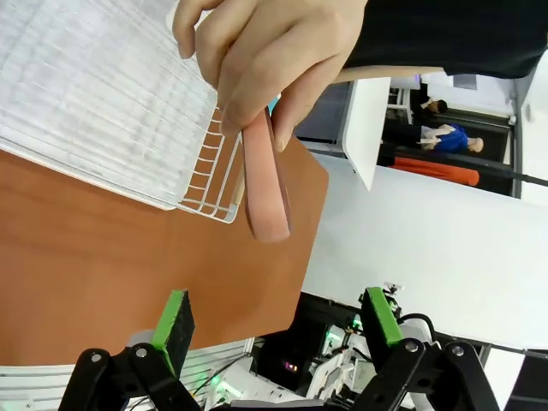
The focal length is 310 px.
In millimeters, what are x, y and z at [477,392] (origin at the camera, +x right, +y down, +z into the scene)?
(63, 56, 68)

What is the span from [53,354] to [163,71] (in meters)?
0.467

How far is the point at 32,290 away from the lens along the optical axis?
0.308 metres

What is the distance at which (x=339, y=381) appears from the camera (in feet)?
7.824

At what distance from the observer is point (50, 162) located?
0.315 m

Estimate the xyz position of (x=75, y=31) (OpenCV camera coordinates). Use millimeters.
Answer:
(-257, -233, 296)

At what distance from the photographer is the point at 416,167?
2.252m

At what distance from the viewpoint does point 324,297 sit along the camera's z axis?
1.724 metres

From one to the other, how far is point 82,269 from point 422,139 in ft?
11.462

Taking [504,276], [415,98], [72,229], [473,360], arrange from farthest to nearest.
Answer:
1. [415,98]
2. [504,276]
3. [72,229]
4. [473,360]

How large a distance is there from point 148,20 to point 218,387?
0.971m

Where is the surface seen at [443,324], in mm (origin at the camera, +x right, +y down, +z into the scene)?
(937, 624, 1450)

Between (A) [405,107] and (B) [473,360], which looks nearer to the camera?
(B) [473,360]

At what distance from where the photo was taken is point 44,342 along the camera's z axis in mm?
323

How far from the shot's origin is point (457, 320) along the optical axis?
1.424 m

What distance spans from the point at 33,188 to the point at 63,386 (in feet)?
1.246

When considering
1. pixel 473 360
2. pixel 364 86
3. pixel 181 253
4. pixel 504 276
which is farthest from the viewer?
pixel 504 276

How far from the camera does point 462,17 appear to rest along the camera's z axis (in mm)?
418

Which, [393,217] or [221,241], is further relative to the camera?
[393,217]

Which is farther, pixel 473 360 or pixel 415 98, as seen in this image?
pixel 415 98

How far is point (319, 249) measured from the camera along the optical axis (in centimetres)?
181.8

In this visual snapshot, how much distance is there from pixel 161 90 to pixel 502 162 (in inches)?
198.01

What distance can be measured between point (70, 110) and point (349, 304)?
5.410 ft
